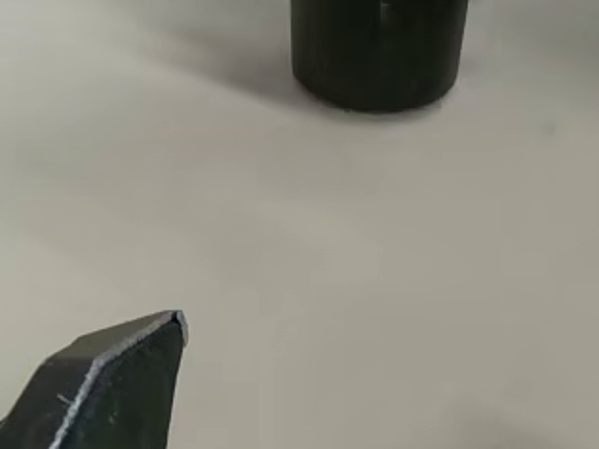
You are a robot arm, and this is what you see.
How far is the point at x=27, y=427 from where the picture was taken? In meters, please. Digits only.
0.068
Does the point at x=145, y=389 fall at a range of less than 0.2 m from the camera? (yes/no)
yes
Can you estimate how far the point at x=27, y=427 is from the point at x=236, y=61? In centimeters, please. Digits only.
16.7
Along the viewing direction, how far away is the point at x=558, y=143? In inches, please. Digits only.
7.7
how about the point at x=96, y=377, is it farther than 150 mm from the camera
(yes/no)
no
